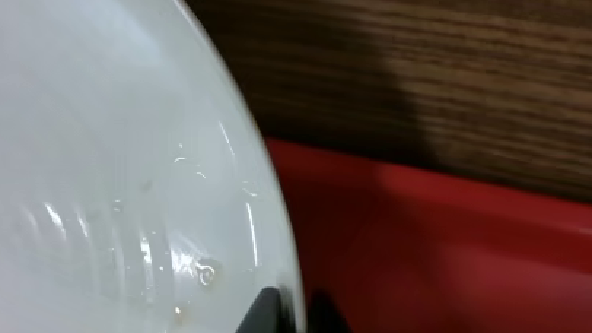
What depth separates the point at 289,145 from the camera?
10.5 centimetres

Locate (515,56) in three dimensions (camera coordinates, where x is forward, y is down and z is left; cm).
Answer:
(10.0, -2.4, -4.7)

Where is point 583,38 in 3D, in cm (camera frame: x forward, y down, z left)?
(9.7, -2.7, -6.0)

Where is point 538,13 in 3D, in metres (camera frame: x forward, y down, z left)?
(0.098, -0.032, -0.052)

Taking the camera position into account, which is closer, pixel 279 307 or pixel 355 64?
pixel 279 307

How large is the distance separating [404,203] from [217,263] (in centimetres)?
4.1

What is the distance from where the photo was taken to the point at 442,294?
106 millimetres

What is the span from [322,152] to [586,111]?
5.6 cm

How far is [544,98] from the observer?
0.327 ft

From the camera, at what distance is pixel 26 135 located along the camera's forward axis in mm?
109

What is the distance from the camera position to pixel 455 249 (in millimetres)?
105

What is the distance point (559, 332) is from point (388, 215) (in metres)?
0.042

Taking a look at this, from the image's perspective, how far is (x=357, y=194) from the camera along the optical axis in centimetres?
10.2

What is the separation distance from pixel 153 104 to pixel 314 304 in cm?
5.2

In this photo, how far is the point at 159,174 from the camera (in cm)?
10.1

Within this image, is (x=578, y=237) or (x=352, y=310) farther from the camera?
(x=352, y=310)

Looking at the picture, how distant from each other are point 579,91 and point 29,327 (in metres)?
0.137

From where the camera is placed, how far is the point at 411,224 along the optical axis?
0.104 meters

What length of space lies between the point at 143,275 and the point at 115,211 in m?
0.015

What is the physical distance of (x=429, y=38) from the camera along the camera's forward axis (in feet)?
0.342
